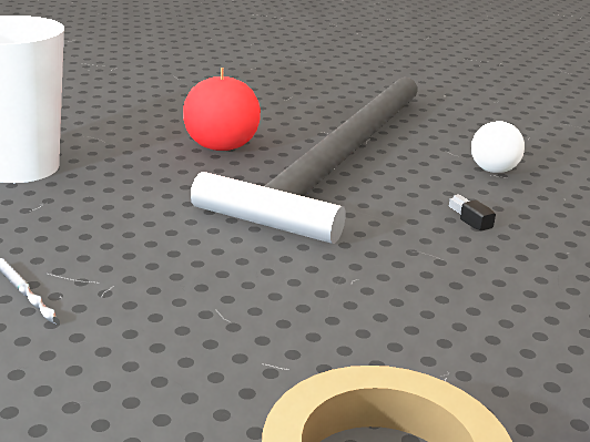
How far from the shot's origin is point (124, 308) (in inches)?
18.66

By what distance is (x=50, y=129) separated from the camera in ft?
2.008

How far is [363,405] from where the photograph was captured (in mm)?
388

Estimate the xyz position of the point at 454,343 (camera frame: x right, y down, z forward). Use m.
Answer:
(0.090, 0.070, 0.460)

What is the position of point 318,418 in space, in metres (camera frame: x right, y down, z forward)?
(0.011, 0.092, 0.375)

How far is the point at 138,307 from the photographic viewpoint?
476 millimetres

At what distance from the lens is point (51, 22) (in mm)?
617

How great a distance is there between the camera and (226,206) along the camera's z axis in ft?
1.874

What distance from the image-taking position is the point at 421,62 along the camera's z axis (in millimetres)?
960

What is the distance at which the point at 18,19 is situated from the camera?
626 millimetres

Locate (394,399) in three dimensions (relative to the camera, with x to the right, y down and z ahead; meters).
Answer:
(0.047, 0.085, 0.386)

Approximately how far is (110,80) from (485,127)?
1.324 ft

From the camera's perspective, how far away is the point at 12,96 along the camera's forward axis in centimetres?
57.8
